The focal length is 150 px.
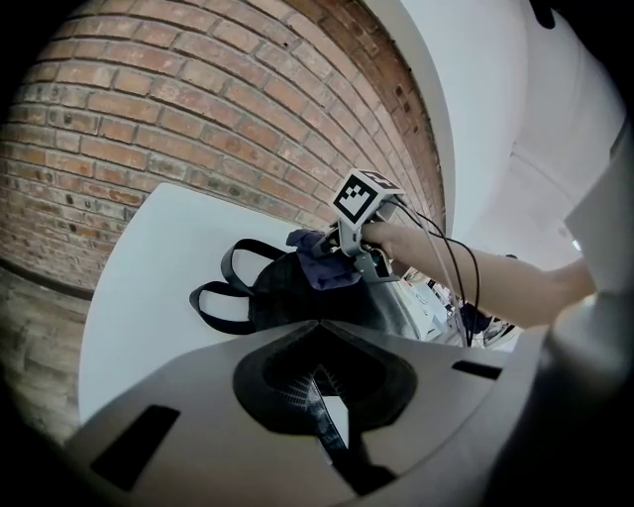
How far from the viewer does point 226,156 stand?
321 mm

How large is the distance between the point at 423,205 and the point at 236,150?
3.734 ft

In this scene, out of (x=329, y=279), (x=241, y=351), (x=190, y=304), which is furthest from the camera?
(x=329, y=279)

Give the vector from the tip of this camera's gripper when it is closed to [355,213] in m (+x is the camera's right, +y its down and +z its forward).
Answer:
(0.044, -0.101, 0.083)

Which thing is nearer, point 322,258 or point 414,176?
point 322,258

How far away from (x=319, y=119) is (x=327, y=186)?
0.23 metres

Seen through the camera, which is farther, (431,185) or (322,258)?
(431,185)

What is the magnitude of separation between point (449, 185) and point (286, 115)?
98.0cm

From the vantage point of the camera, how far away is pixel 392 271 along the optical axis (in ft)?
0.67

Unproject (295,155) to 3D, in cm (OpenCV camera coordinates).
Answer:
(-6.0, -27.5, 39.8)

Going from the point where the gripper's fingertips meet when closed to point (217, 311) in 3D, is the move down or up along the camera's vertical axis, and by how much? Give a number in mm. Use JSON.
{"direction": "down", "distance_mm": 38}

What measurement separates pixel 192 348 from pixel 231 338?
0.05 m

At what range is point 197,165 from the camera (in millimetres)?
298

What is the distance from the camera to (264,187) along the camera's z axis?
0.43 m

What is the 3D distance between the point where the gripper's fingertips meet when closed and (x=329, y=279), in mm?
156

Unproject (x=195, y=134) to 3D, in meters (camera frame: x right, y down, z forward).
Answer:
(-0.288, -0.276, 0.245)

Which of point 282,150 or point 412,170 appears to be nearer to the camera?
point 282,150

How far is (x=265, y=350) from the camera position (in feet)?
0.21

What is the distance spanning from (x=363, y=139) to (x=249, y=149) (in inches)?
14.56

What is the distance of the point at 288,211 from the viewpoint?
527 millimetres

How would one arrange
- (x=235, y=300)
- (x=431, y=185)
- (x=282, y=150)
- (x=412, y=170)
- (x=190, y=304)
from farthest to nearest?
(x=431, y=185)
(x=412, y=170)
(x=282, y=150)
(x=235, y=300)
(x=190, y=304)

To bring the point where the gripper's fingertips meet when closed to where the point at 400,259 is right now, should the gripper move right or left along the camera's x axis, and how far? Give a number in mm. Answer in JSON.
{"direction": "right", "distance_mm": 114}

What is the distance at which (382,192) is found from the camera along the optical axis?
0.17 metres

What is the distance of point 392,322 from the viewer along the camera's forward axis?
228mm

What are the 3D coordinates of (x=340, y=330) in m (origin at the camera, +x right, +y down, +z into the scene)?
(0.016, 0.052, 0.089)

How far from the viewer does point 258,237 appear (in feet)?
1.25

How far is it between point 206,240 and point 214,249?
2.8cm
